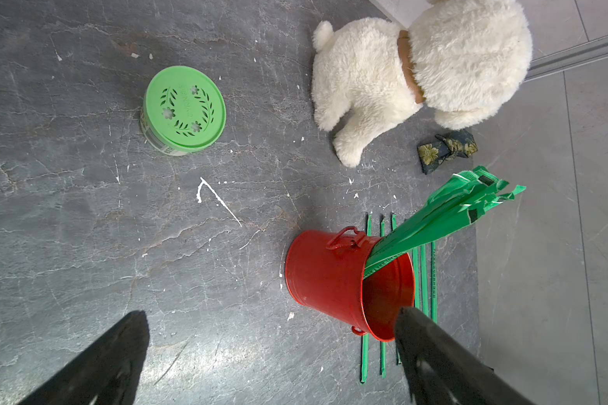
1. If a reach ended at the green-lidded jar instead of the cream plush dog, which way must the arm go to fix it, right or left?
right
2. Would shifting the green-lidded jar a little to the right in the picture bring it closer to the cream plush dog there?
yes
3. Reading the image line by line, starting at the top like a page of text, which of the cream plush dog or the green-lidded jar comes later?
the green-lidded jar
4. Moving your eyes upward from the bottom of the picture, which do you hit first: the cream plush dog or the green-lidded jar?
the green-lidded jar
